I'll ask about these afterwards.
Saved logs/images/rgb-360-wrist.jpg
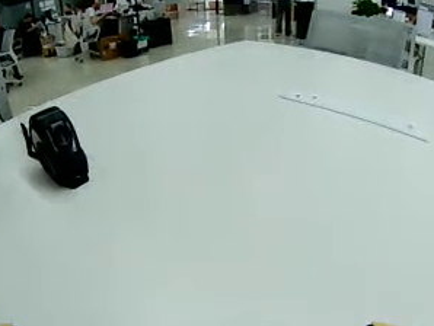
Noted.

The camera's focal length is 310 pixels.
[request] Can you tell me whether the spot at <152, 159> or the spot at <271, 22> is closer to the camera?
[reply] The spot at <152, 159>
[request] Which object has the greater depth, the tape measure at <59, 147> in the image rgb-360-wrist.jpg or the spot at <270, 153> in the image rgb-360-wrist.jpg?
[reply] The spot at <270, 153> in the image rgb-360-wrist.jpg
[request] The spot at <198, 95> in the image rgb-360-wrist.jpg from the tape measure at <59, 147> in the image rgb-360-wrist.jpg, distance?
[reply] 0.334 m
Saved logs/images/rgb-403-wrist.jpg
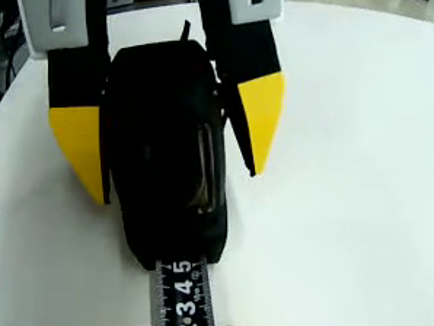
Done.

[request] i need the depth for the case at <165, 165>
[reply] 0.110 m
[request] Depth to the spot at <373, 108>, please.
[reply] 0.237 m
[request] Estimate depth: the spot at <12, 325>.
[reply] 0.117 m
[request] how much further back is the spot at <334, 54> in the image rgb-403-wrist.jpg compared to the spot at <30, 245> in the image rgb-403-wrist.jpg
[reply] 0.150 m
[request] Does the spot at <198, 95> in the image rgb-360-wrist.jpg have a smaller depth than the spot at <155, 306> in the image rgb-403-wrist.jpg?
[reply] No
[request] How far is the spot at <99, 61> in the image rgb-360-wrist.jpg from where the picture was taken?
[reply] 4.447 m
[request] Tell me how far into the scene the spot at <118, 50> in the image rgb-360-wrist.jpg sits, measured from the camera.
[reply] 4.492 m
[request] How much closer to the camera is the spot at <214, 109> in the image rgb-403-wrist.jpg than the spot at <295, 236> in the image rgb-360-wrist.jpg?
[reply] 0.156 m
